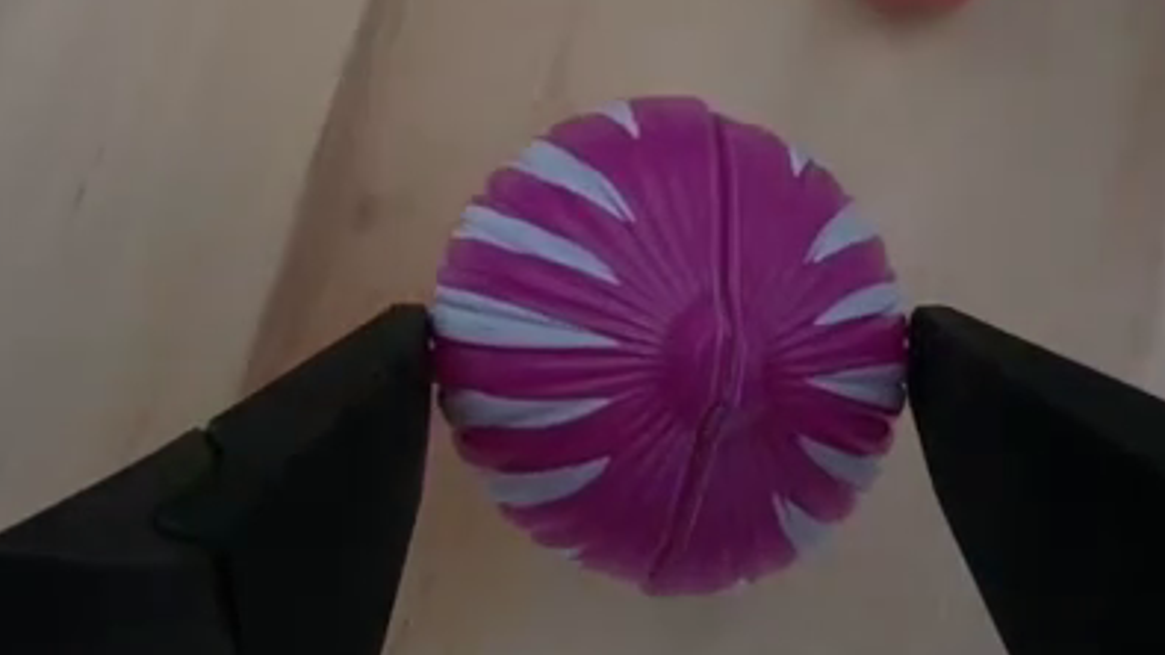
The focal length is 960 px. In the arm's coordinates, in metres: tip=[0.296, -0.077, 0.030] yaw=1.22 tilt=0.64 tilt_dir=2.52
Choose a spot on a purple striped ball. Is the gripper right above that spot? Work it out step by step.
Purple striped ball: at (673, 317)
Spot straight below the gripper: (672, 358)
Gap right in the picture ~ -0.003 m
Gap up in the picture ~ 0.003 m
Picture right, in the arm's axes = (cos(yaw), sin(yaw)) = (cos(1.22), sin(1.22)) = (0.344, 0.939)
Picture up, in the arm's axes = (-sin(yaw), cos(yaw)) = (-0.939, 0.344)
Move = gap right * picture right + gap up * picture up = -0.003 * (0.344, 0.939) + 0.003 * (-0.939, 0.344) = (-0.004, -0.002) m
Target = tip + move = (0.296, -0.077) + (-0.004, -0.002) = (0.292, -0.079) m
Distance to move = sqrt((-0.004)**2 + (-0.002)**2) = 0.004 m
Lined up (within 0.02 m)? 0.004 < 0.02, so yes
